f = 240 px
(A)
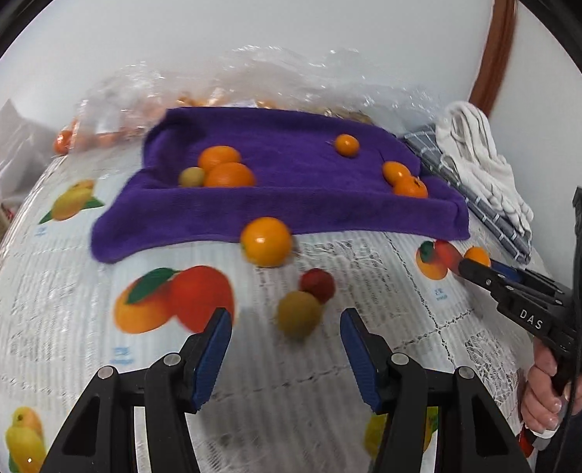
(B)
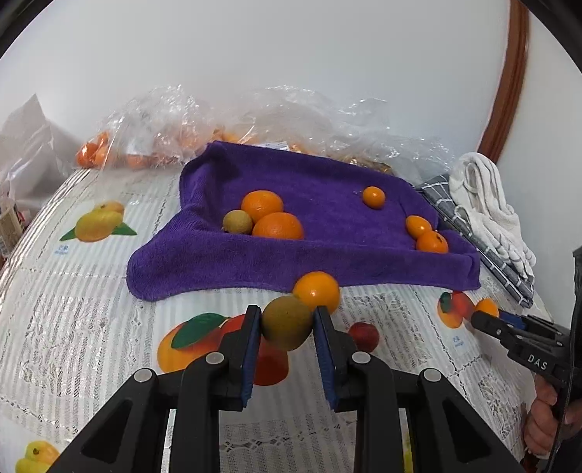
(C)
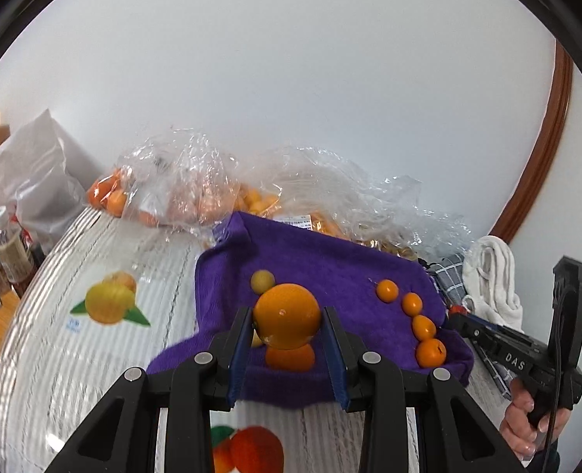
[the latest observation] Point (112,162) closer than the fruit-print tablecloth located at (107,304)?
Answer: No.
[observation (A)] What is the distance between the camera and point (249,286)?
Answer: 6.1 in.
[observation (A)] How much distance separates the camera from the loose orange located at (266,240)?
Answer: 5.9 in.
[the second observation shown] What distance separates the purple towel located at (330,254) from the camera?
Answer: 7.0 in.
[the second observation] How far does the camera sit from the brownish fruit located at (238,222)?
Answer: 7.9 in.
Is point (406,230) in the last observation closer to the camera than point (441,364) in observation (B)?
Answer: No.
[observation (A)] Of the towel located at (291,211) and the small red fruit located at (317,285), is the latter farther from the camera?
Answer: No.
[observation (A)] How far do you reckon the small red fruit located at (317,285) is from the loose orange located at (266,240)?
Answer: 1.7 in.
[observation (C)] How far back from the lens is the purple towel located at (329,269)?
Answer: 13.2 in.
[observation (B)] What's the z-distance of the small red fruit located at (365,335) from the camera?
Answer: 5.7 in.
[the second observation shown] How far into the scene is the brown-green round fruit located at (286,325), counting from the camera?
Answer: 4.2 in.
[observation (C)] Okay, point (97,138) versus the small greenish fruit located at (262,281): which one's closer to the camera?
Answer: The small greenish fruit located at (262,281).
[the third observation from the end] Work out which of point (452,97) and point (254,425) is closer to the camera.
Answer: Point (254,425).
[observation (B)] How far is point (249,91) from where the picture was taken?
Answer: 13.9 in.
